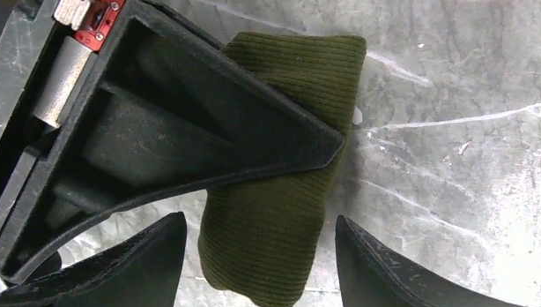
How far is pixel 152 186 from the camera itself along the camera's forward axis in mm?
130

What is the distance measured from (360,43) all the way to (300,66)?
24 millimetres

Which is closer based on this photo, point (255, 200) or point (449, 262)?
point (255, 200)

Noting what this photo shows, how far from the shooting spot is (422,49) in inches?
6.22

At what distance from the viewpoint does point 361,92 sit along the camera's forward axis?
0.547 feet

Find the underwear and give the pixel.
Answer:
(278, 229)

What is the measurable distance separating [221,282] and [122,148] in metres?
0.062

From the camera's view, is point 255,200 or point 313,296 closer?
point 255,200

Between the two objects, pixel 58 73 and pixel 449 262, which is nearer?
pixel 58 73

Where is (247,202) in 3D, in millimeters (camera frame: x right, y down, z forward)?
(-9, 18, 142)

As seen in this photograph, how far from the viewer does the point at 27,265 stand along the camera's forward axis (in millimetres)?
128

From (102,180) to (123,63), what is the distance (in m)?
0.040

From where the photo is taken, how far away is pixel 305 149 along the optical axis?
0.435 ft

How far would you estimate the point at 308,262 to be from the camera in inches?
5.77

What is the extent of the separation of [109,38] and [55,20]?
1.4 centimetres

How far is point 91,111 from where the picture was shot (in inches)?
4.49

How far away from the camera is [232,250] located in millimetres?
144

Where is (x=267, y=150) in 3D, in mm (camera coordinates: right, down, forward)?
(-1, -1, 131)
